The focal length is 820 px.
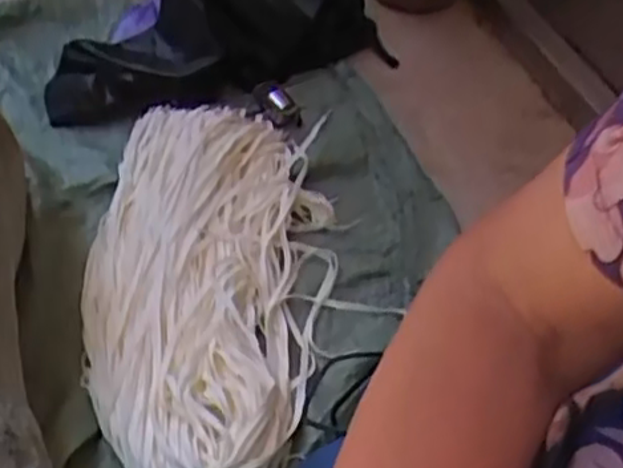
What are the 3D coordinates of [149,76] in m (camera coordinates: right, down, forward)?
(-0.220, -0.213, 1.112)

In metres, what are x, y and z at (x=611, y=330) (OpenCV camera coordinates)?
(0.116, 0.038, 0.327)

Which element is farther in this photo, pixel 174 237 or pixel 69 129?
pixel 69 129

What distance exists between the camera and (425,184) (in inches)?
41.60

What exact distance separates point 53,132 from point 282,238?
15.43 inches

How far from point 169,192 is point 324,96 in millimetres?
297

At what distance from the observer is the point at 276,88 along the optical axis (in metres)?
1.136

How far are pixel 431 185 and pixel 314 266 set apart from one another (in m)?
0.202

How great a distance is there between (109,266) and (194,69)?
1.120 feet

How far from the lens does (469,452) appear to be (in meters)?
0.335

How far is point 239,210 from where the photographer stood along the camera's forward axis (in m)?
0.969

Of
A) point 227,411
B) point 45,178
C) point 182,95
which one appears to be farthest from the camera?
point 182,95

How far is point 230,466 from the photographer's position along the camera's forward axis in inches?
28.07

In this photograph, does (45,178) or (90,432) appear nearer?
(90,432)

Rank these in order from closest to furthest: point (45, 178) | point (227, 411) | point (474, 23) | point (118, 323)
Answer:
point (227, 411) < point (118, 323) < point (45, 178) < point (474, 23)

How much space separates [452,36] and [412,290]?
1.509ft

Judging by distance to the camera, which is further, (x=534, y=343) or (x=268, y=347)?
(x=268, y=347)

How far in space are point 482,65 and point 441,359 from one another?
0.946 metres

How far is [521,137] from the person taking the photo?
3.849 feet

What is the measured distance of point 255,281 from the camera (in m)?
0.914

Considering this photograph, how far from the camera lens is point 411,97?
3.848 feet

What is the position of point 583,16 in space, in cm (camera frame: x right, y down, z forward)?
(39.9, -31.9, 125.0)

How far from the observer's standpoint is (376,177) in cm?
108.4
